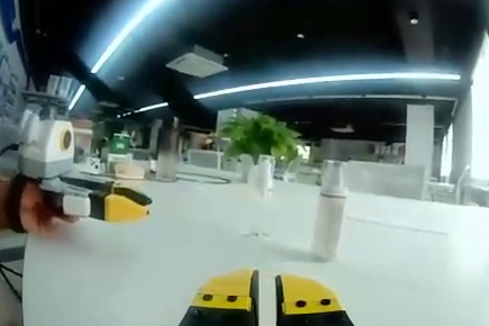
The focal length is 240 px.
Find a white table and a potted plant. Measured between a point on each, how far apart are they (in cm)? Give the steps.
White table: pixel (445, 309), depth ≈ 13.5 cm
Potted plant: pixel (260, 135), depth ≈ 97.3 cm
Gap across the image ≈ 30.8 cm
Depth gap = 97.3 − 13.5 = 83.8 cm
Total distance = √(gap across the image² + depth gap²) = √(30.8² + 83.8²) = 89.3 cm
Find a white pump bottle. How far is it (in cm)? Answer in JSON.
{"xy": [328, 210], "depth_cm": 27.2}
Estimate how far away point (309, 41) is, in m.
3.120
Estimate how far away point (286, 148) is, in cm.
100.2
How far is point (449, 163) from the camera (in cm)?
437.2
